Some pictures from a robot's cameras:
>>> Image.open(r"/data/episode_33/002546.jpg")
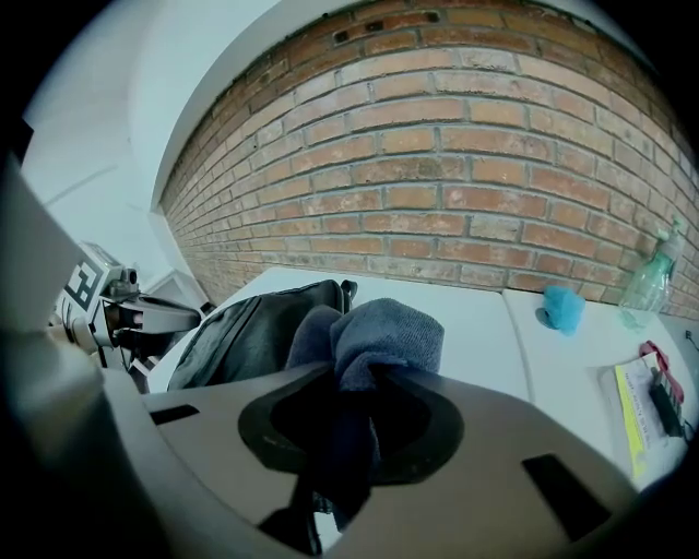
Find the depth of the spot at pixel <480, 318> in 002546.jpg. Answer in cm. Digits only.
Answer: 29.1
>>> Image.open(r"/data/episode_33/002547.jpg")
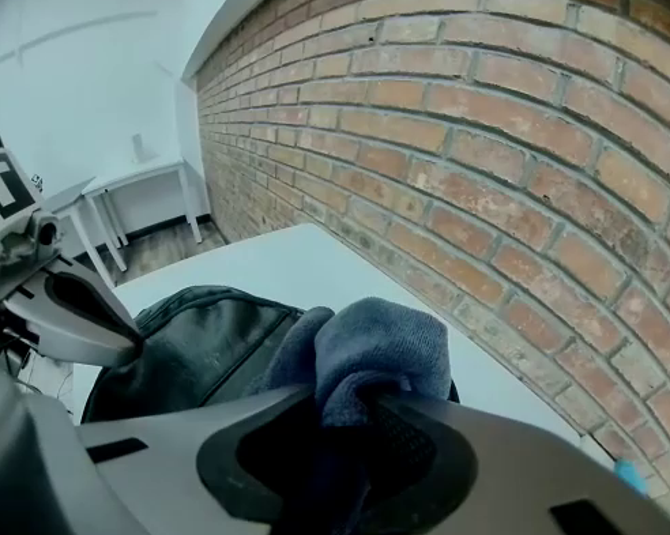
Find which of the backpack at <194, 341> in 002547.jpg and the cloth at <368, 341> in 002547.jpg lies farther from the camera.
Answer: backpack
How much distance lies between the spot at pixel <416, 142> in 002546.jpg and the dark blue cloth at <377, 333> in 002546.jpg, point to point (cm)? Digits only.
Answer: 36.0
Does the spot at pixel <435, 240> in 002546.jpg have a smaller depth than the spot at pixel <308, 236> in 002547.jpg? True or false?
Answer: true
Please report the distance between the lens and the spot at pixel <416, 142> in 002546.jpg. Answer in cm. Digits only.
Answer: 25.4
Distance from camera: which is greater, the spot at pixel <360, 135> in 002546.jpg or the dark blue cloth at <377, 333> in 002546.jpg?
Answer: spot at pixel <360, 135> in 002546.jpg
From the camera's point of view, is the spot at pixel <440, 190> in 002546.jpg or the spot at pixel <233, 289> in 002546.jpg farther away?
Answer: spot at pixel <233, 289> in 002546.jpg
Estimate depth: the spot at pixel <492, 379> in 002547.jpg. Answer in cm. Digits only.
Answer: 26.0
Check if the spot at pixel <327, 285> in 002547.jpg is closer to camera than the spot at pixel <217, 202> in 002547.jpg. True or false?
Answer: true
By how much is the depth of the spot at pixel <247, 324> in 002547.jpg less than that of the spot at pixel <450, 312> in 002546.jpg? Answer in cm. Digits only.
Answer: 15.7
